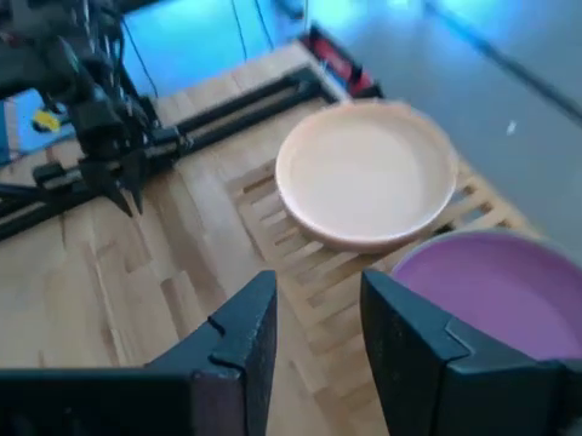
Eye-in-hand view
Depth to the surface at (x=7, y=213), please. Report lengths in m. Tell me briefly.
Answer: Along the camera's viewing axis, the surface at (x=7, y=213) is 0.699 m out.
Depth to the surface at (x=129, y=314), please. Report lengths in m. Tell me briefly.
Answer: Along the camera's viewing axis, the surface at (x=129, y=314) is 0.583 m out.
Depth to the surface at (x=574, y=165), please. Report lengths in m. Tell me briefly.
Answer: Along the camera's viewing axis, the surface at (x=574, y=165) is 1.627 m out.
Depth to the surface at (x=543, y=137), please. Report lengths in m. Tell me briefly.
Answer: Along the camera's viewing axis, the surface at (x=543, y=137) is 1.720 m out.
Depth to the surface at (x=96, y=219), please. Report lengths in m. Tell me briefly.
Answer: Along the camera's viewing axis, the surface at (x=96, y=219) is 0.682 m out.
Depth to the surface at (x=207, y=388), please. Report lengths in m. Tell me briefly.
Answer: Along the camera's viewing axis, the surface at (x=207, y=388) is 0.037 m out.
